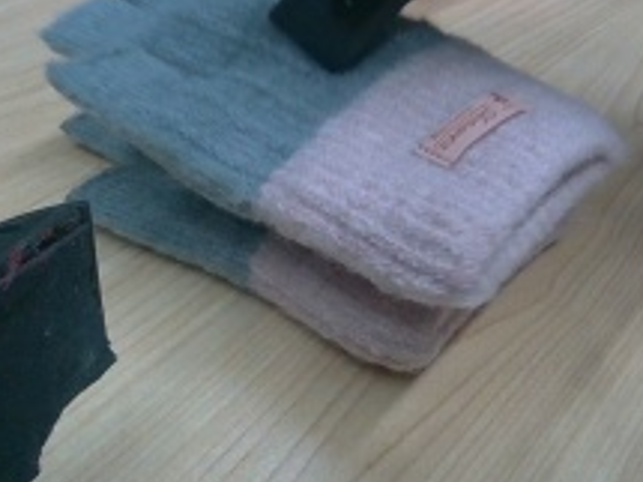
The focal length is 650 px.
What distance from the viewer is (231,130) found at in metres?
0.155

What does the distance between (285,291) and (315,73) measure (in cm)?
5.6

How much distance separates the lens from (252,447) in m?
0.142

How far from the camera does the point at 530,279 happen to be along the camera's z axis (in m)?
0.175

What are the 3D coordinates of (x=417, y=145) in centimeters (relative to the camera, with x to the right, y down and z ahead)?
(2.2, -2.2, 14.9)

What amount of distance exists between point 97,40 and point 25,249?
12.3cm

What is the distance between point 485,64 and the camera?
164mm

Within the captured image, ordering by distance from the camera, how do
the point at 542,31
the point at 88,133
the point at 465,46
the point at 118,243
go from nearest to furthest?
the point at 465,46
the point at 118,243
the point at 88,133
the point at 542,31

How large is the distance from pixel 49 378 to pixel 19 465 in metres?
0.010

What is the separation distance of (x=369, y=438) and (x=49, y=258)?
0.284 ft

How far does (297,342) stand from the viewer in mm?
162

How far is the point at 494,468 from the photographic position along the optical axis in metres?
0.136

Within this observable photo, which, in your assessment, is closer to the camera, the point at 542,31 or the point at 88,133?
the point at 88,133

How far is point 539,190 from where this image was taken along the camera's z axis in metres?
0.141

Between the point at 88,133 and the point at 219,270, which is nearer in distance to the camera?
the point at 219,270

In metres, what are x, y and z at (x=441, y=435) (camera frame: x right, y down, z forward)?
(0.026, 0.042, 0.142)

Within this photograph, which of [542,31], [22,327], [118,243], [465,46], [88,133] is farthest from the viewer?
[542,31]

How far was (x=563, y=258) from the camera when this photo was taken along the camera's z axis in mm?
181

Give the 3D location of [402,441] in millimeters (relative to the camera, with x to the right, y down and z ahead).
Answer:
(18, 43, 142)

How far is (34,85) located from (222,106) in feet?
0.460

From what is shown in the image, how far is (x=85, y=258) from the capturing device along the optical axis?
0.087 meters

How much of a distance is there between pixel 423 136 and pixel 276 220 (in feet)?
0.129

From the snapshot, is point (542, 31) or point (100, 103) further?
point (542, 31)
